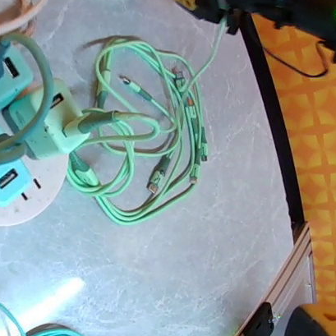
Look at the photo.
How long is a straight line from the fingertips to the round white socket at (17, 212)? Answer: Approximately 0.143 m.
